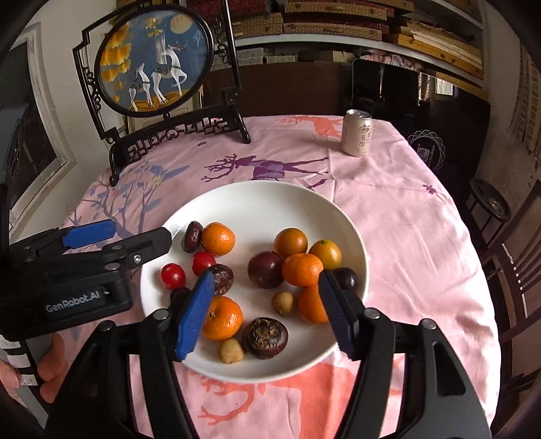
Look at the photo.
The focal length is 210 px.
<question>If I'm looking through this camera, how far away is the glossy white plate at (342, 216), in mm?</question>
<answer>~240 mm</answer>
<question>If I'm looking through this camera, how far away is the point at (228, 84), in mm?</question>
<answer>~995 mm</answer>
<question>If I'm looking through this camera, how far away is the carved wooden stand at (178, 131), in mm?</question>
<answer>~476 mm</answer>
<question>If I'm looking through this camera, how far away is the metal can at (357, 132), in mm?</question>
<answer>~359 mm</answer>
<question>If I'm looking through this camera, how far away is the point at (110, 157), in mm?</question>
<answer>~416 mm</answer>
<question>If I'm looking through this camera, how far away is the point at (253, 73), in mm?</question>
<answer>~931 mm</answer>
